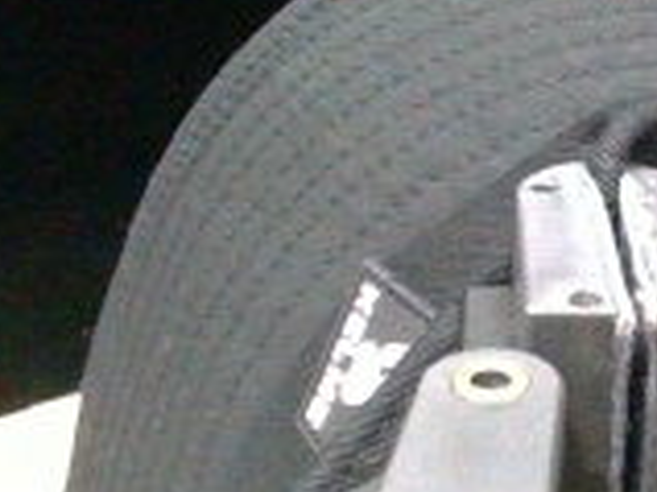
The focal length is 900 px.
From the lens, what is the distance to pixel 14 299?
1.292 metres

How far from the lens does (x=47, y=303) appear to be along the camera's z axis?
51.69 inches

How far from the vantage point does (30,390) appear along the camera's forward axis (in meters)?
1.373

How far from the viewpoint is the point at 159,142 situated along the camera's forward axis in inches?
49.22

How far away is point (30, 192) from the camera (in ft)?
4.016

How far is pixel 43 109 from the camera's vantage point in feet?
3.857

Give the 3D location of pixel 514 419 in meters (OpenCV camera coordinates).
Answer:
(0.014, 0.013, 0.066)

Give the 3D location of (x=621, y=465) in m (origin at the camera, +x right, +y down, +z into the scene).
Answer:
(0.026, 0.020, 0.078)

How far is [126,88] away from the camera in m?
1.198

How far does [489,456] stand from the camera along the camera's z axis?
6.3cm

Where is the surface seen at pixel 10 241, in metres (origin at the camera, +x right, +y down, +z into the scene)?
(-0.393, -0.009, 1.250)

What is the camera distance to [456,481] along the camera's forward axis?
61mm
